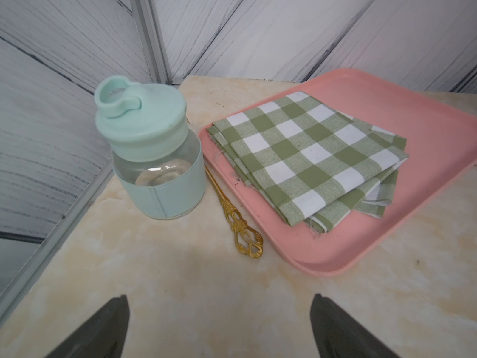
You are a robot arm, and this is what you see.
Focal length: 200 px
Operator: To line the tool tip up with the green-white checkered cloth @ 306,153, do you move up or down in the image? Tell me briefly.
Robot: That's a move up.
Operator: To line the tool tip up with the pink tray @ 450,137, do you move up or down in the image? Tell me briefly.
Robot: That's a move up.
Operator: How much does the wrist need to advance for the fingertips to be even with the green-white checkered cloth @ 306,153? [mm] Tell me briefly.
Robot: That'd be 154 mm.
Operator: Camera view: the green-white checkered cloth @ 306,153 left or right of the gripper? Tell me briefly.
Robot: I'm going with right.
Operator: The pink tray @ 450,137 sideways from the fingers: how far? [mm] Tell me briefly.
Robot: 281 mm right, more or less.
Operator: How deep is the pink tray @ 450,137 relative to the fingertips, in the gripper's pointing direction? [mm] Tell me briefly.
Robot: It's 177 mm.
